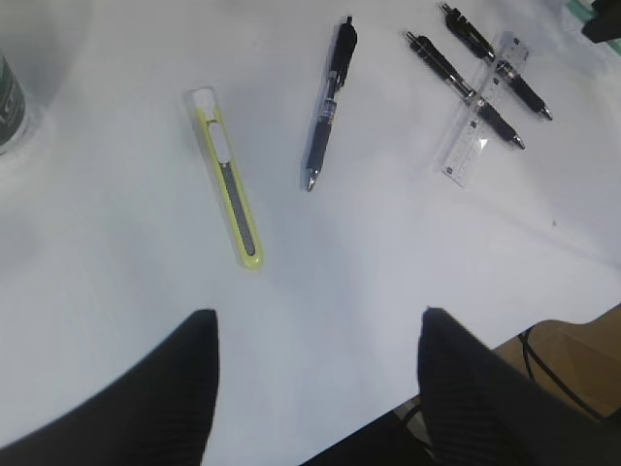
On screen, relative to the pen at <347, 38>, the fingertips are lower.
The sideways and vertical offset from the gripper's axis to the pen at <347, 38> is 24 millimetres to the right and 68 millimetres up.
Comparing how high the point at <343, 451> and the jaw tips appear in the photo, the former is lower.
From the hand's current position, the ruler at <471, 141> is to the right.
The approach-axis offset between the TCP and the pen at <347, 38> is 302 millimetres.
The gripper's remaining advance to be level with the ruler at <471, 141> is 313 millimetres.
